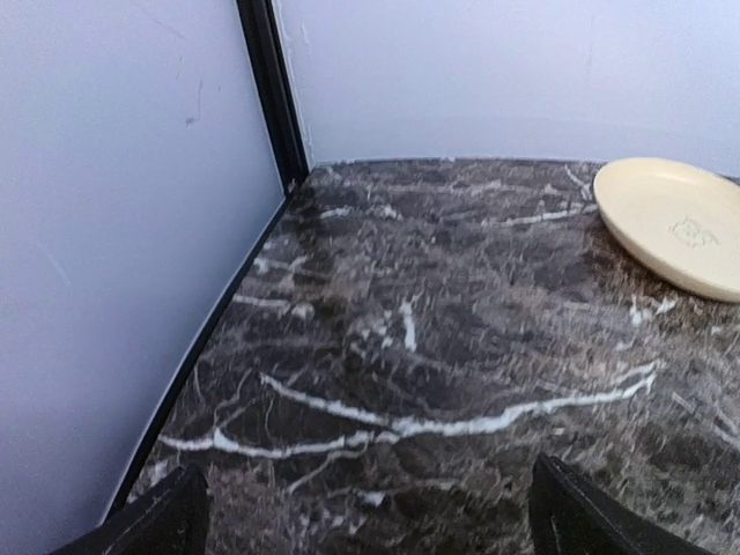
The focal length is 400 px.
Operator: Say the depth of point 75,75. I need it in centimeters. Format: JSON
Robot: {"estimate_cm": 18.1}
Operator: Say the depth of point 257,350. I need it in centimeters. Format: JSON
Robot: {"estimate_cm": 24.0}
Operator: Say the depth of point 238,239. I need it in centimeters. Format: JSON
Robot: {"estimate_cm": 38.8}
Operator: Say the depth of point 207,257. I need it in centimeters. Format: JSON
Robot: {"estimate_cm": 33.6}
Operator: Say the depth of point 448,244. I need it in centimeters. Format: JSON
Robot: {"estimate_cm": 29.5}
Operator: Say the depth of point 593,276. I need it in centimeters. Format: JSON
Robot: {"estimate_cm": 24.3}
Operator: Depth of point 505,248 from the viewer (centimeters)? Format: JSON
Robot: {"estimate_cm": 28.2}
